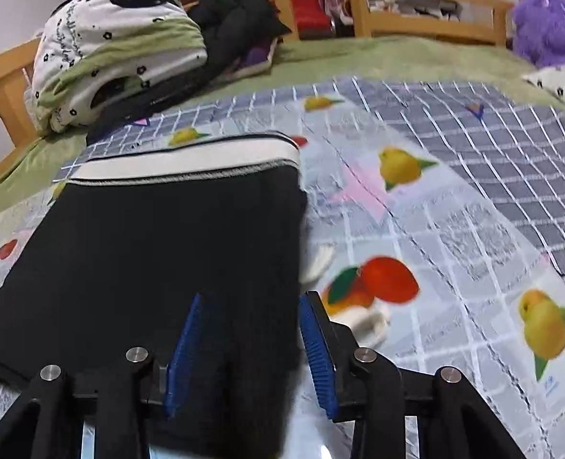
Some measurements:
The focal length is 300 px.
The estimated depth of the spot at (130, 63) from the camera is 55.5 centimeters.
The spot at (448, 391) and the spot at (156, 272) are 19.5 centimeters apart.
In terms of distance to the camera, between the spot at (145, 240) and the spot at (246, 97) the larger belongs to the spot at (246, 97).
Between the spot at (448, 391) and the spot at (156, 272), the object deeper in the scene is the spot at (156, 272).
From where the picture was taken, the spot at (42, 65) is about 54.0 centimeters away.
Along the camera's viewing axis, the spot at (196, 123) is 52.0 centimeters out.
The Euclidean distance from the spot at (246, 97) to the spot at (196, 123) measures 12.4 centimeters.
